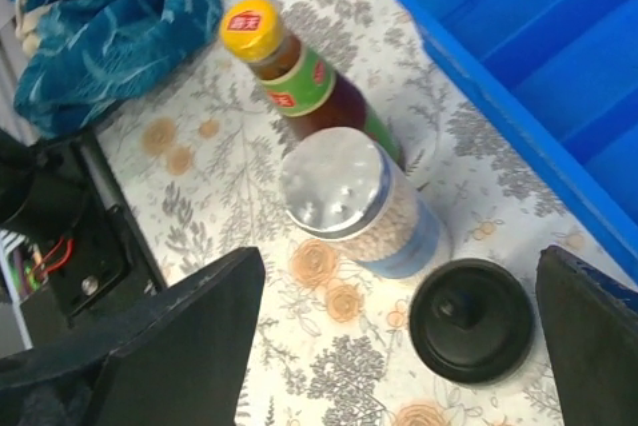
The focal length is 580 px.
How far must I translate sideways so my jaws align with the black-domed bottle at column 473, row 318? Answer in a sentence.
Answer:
The left/right gap between the gripper fingers and the black-domed bottle at column 473, row 318 measures 3.6 cm to the right.
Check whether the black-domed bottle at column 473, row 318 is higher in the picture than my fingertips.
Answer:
No.
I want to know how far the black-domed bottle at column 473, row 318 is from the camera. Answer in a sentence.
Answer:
The black-domed bottle at column 473, row 318 appears at a camera distance of 27.8 cm.
